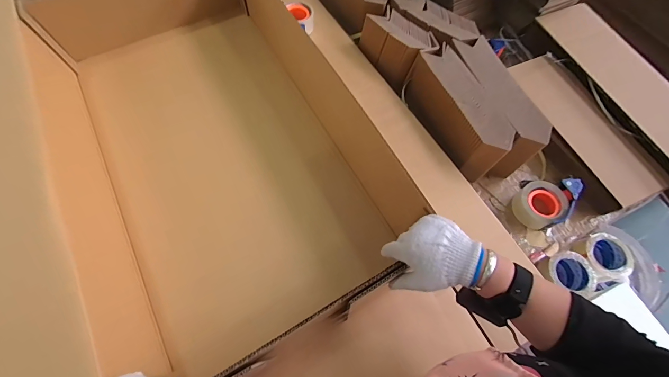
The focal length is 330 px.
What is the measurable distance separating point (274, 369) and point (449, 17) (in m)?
0.94

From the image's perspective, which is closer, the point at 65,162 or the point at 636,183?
the point at 65,162

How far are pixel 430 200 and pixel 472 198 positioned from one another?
0.10 meters

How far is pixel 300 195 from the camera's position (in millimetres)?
713

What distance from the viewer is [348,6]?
97.2 cm

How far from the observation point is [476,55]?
32.21 inches

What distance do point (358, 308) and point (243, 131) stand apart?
0.47 m

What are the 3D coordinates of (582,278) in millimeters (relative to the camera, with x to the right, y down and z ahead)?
(618, 223, 809)

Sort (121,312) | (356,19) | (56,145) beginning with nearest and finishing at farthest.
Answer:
(121,312) → (56,145) → (356,19)

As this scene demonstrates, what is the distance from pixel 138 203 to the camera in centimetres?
67.4

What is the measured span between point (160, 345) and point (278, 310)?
0.21 m

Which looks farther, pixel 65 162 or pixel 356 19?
pixel 356 19

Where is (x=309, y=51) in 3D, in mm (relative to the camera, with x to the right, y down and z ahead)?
(-52, -286, 679)

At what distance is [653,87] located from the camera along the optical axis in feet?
3.46

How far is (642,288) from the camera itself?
1183 millimetres

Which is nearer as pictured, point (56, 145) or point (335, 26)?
point (56, 145)

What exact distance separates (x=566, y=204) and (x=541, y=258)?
148 millimetres

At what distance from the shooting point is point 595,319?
0.39 meters

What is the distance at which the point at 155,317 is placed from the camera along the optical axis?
23.49 inches

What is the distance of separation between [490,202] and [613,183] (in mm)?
388

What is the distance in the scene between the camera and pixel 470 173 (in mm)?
797

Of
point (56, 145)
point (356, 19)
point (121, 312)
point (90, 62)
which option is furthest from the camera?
point (356, 19)

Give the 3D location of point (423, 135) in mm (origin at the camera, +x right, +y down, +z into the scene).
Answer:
(220, -131, 800)
